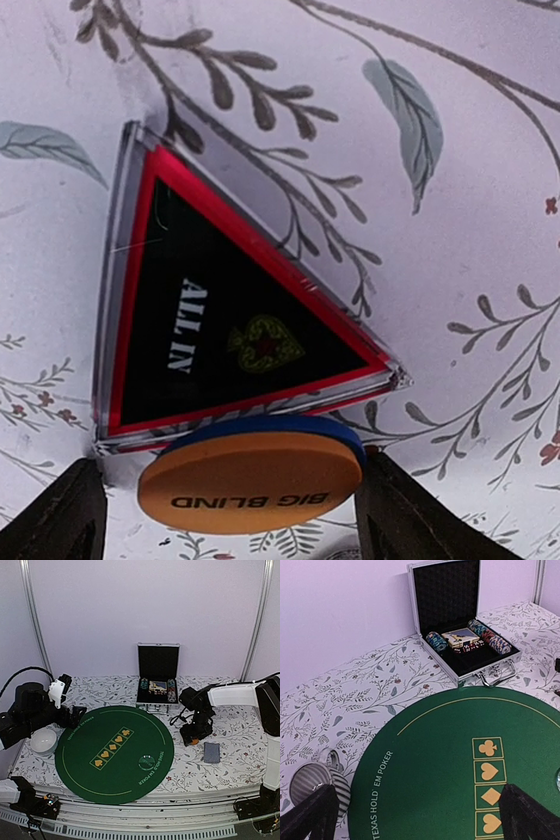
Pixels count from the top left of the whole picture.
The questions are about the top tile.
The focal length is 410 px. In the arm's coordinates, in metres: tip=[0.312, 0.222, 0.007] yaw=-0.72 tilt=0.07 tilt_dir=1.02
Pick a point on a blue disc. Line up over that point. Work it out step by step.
Blue disc: pixel (262, 426)
Going straight down, the gripper lands at: (230, 479)
Gap right in the image ≈ 0.007 m
Gap up in the image ≈ 0.027 m
Image right, in the arm's axes = (cos(yaw), sin(yaw)) = (cos(-0.72), sin(-0.72)) = (0.752, -0.659)
Image up, in the arm's axes = (-sin(yaw), cos(yaw)) = (0.659, 0.752)
Move = gap right × image right + gap up × image up = 0.007 × (0.752, -0.659) + 0.027 × (0.659, 0.752) = (0.023, 0.016) m
Target = tip + move = (0.312, 0.222) + (0.023, 0.016) = (0.335, 0.238) m
Distance to move = √(0.023² + 0.016²) = 0.028 m
Lined up before moving (within 0.02 m)? 0.028 ≥ 0.02, so no
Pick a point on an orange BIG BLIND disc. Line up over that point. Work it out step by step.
Orange BIG BLIND disc: pixel (248, 483)
Going straight down, the gripper lands at: (230, 479)
Gap right in the image ≈ 0.004 m
Gap up in the image ≈ 0.015 m
Image right, in the arm's axes = (cos(yaw), sin(yaw)) = (cos(-0.72), sin(-0.72)) = (0.752, -0.659)
Image up, in the arm's axes = (-sin(yaw), cos(yaw)) = (0.659, 0.752)
Move = gap right × image right + gap up × image up = 0.004 × (0.752, -0.659) + 0.015 × (0.659, 0.752) = (0.013, 0.009) m
Target = tip + move = (0.312, 0.222) + (0.013, 0.009) = (0.325, 0.231) m
Distance to move = √(0.013² + 0.009²) = 0.016 m
Lined up before moving (within 0.02 m)? 0.016 < 0.02, so yes
